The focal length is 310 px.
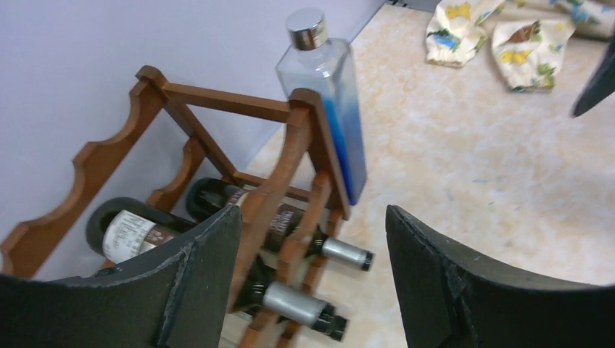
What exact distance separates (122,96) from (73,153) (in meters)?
0.087

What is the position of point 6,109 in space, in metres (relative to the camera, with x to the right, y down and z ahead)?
(-0.297, -0.062, 0.301)

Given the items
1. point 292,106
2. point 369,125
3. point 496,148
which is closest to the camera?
point 292,106

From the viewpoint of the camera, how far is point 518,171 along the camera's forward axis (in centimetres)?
48.2

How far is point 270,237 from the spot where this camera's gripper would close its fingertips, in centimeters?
22.9

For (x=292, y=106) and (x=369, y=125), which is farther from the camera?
(x=369, y=125)

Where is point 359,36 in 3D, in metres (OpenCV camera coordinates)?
(0.108, -0.320, 0.727)

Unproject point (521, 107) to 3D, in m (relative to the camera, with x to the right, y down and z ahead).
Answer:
(0.363, -0.115, 0.539)

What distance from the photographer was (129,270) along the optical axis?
0.077 metres

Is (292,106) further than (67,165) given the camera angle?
No

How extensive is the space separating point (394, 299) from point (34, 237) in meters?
0.411

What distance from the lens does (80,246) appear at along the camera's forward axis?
0.398 metres

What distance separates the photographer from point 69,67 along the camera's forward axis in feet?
1.072

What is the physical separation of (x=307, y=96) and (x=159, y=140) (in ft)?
0.893

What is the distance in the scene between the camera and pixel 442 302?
0.086 metres

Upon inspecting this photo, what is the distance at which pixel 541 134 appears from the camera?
505 millimetres

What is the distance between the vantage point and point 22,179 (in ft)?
1.089

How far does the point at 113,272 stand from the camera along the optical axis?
0.076m

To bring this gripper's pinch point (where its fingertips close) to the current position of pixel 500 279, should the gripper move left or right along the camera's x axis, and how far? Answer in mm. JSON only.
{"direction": "right", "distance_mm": 41}

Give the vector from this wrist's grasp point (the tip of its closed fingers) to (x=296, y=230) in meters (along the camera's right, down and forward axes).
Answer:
(-0.018, 0.046, 0.210)

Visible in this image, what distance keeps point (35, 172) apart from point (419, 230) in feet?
1.354

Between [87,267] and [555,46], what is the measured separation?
0.837 meters

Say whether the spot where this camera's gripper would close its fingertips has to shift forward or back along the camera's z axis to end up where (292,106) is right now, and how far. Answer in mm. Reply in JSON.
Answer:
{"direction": "forward", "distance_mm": 139}

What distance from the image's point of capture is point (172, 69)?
41.9 cm

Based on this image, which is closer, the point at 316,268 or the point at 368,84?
the point at 316,268

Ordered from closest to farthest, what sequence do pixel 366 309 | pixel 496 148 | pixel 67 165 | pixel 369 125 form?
1. pixel 67 165
2. pixel 366 309
3. pixel 496 148
4. pixel 369 125

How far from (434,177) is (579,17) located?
392 mm
